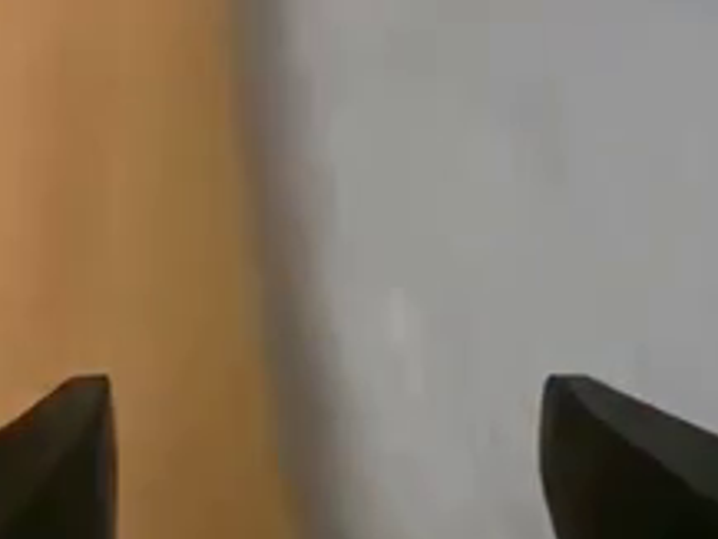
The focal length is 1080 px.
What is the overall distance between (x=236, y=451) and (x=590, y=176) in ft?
0.205

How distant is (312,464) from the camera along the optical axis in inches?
5.78

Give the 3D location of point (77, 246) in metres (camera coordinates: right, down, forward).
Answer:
(-0.044, -0.004, 0.165)

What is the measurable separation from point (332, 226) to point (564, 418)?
6.3 cm

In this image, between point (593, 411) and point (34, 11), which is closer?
point (593, 411)

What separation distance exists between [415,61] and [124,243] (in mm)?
53

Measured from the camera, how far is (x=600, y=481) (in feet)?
0.314

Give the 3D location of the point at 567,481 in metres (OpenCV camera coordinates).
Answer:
(0.019, 0.020, 0.104)

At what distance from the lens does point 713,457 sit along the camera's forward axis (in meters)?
0.088

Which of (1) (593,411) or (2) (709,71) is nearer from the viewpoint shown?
(1) (593,411)

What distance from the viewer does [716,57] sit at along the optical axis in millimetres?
156

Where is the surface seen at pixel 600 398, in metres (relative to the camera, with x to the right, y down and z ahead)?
(0.022, 0.012, 0.103)

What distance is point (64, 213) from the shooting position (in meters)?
0.167

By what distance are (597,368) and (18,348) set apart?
8.5 cm

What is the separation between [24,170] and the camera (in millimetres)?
171

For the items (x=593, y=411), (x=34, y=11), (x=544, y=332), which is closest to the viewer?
(x=593, y=411)

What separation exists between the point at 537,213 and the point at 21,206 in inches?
3.18

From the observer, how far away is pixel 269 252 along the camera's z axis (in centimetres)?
15.9

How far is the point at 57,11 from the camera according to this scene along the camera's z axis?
7.13 inches

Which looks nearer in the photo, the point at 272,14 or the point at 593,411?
the point at 593,411

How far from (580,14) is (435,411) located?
6.4 cm

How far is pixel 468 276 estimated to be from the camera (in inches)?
5.99

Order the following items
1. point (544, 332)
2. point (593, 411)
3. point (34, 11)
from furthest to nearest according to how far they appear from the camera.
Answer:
point (34, 11) → point (544, 332) → point (593, 411)
